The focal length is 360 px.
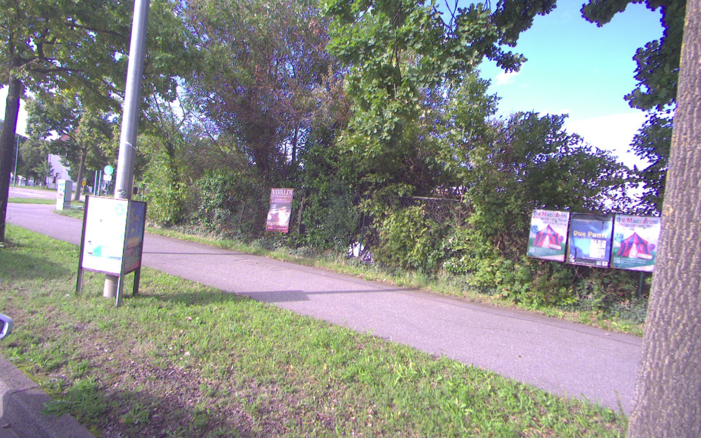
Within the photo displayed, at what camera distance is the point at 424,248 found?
7.59 m

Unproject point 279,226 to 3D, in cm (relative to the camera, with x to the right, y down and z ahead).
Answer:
(-200, -5, 994)

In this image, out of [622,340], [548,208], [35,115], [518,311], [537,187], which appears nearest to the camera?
[622,340]

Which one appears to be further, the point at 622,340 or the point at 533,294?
the point at 533,294

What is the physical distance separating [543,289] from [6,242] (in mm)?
10281

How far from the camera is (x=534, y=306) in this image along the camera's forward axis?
20.8ft

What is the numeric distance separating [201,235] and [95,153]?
25.0m

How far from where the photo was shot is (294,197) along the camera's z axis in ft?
33.1

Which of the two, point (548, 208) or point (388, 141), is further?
point (548, 208)

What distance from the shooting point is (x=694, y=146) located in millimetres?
1693

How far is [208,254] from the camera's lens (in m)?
9.08

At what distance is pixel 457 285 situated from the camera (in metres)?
7.21

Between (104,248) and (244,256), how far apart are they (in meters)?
4.91

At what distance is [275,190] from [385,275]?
13.8 ft

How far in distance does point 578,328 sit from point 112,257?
6.50m

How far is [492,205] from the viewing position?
7.01m

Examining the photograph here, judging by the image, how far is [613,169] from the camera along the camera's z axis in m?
6.56

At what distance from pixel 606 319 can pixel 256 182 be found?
374 inches

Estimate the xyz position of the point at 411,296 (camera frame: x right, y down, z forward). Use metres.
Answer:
(1.08, 1.18, 6.57)

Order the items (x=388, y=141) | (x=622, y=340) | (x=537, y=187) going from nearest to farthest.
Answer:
1. (x=388, y=141)
2. (x=622, y=340)
3. (x=537, y=187)

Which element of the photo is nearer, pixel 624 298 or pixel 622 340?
pixel 622 340

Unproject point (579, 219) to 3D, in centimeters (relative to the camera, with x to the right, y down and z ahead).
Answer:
(398, -16, 630)

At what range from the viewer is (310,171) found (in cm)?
959
